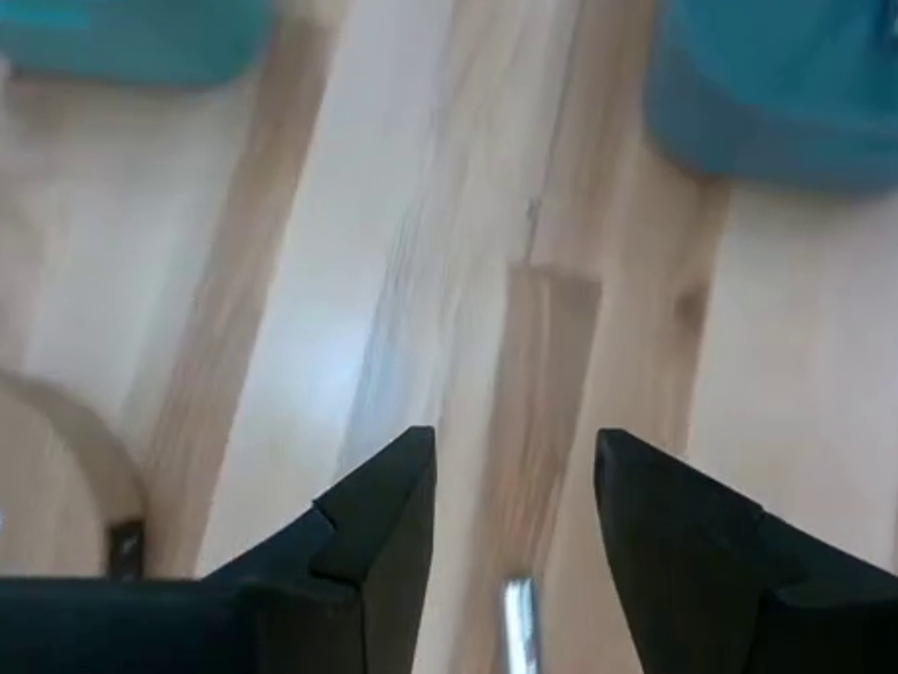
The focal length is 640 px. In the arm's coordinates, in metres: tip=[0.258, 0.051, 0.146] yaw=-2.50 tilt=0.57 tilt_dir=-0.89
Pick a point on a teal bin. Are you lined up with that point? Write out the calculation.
Teal bin: pixel (134, 32)
Where the gripper would land: (496, 473)
Offset right in the picture ≈ -0.122 m
Offset up in the picture ≈ 0.145 m
Picture right, in the arm's axes = (cos(yaw), sin(yaw)) = (cos(-2.50), sin(-2.50)) = (-0.801, -0.598)
Picture up, in the arm's axes = (-sin(yaw), cos(yaw)) = (0.598, -0.801)
Move = offset right × picture right + offset up × picture up = -0.122 × (-0.801, -0.598) + 0.145 × (0.598, -0.801) = (0.184, -0.043) m
New position = tip + move = (0.258, 0.051) + (0.184, -0.043) = (0.442, 0.008) m
Length of the move = √(0.184² + (-0.043)²) = 0.189 m
Lined up (within 0.02 m)? 0.189 ≥ 0.02, so no
